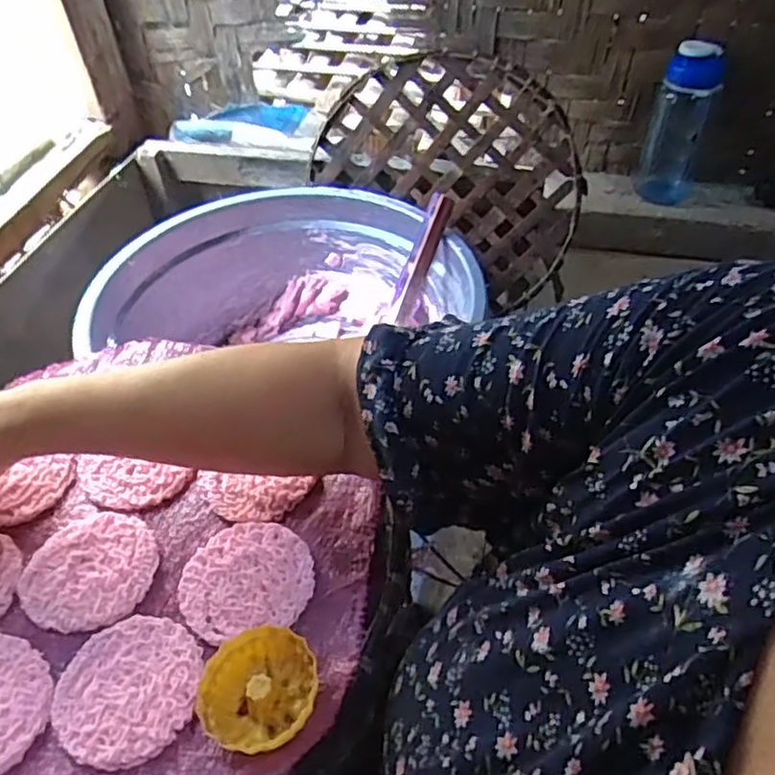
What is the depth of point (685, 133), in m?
0.817
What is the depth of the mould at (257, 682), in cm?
35.4
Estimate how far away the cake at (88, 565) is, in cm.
42.0
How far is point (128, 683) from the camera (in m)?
0.365
